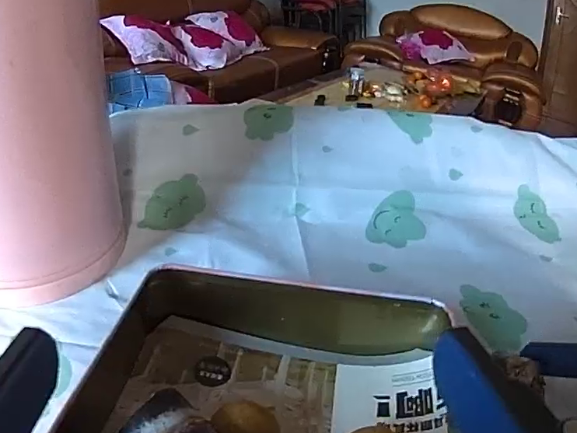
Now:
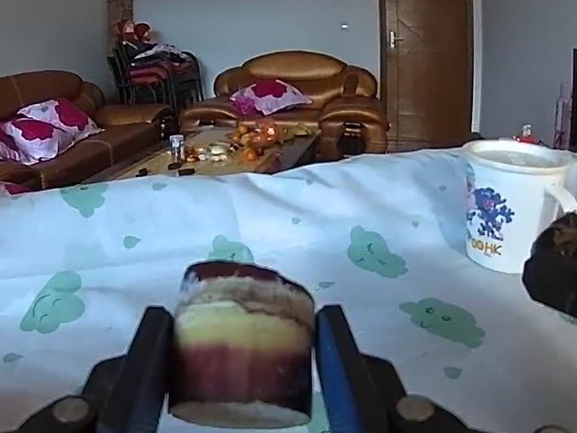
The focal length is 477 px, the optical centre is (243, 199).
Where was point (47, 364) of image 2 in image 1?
[418, 277]
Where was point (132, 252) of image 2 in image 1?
[456, 184]
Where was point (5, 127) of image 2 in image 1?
[174, 30]
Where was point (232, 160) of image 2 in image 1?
[407, 103]
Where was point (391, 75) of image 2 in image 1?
[552, 50]
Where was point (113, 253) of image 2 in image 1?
[440, 181]
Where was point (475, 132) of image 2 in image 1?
out of view
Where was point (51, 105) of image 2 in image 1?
[221, 16]
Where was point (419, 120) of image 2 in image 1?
[572, 102]
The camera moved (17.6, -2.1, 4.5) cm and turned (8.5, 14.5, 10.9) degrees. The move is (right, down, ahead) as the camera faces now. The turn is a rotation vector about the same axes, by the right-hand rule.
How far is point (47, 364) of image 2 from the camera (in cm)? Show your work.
Match in image 1: (418, 277)
Lens distortion: too large to triangulate
Depth ≈ 27.1 cm
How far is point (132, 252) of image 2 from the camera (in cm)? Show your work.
Match in image 1: (456, 184)
Lens distortion: too large to triangulate
Depth ≈ 38.2 cm
